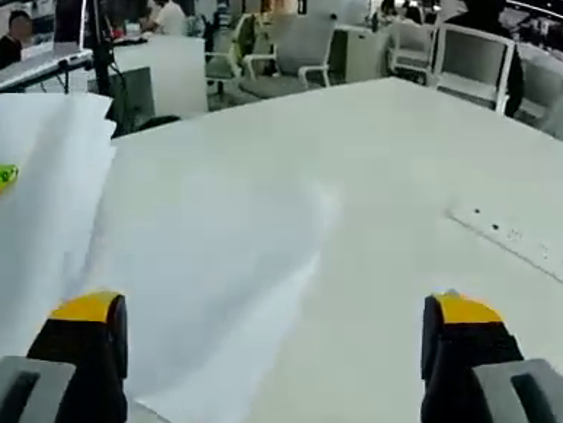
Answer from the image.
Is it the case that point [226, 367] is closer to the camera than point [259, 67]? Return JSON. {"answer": true}
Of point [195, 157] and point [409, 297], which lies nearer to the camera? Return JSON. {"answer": "point [409, 297]"}
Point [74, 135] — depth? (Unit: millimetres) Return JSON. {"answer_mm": 210}
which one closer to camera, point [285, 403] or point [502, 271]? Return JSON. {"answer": "point [285, 403]"}
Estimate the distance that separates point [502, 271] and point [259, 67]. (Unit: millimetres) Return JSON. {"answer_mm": 2338}
